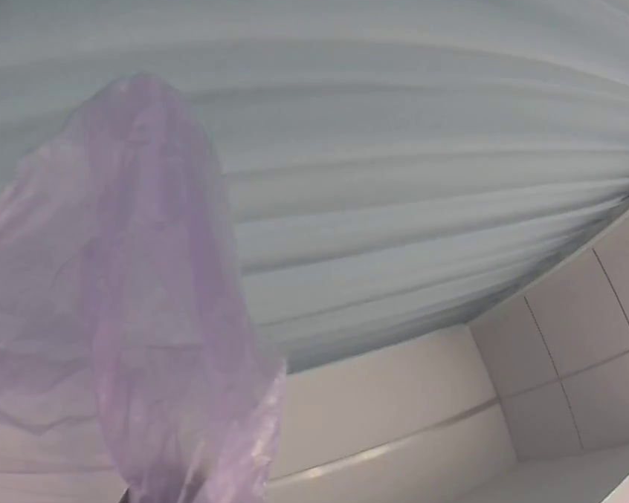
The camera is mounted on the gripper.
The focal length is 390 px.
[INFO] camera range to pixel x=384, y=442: 2.33m
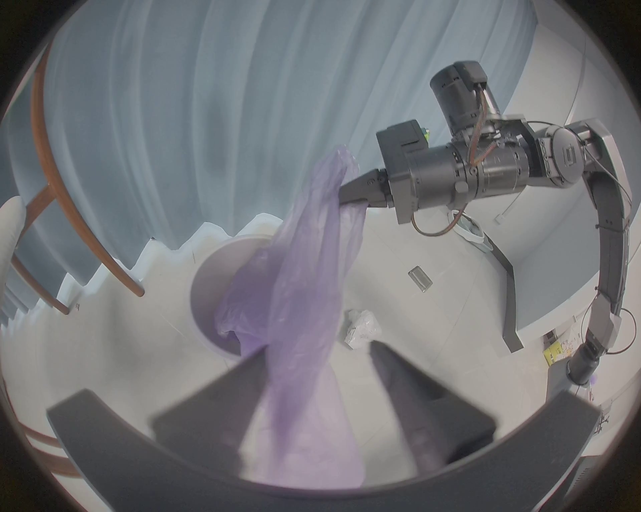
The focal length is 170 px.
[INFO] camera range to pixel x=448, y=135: 0.72m
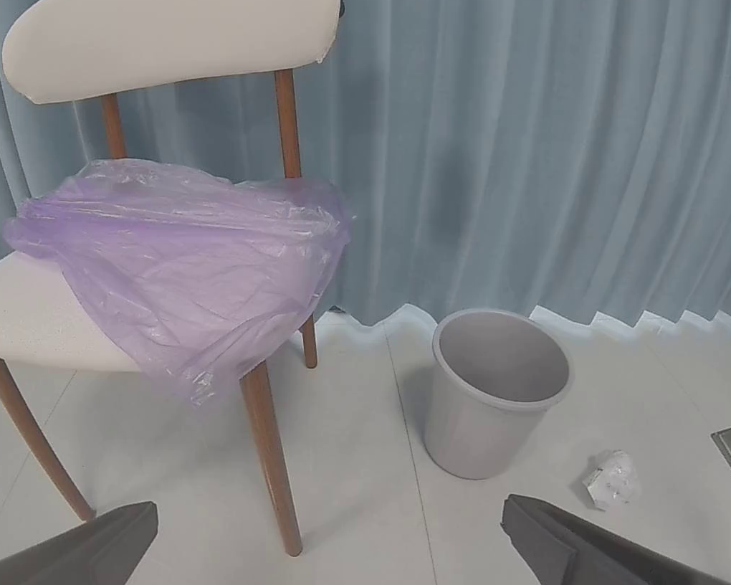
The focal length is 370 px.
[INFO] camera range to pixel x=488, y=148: 0.70m
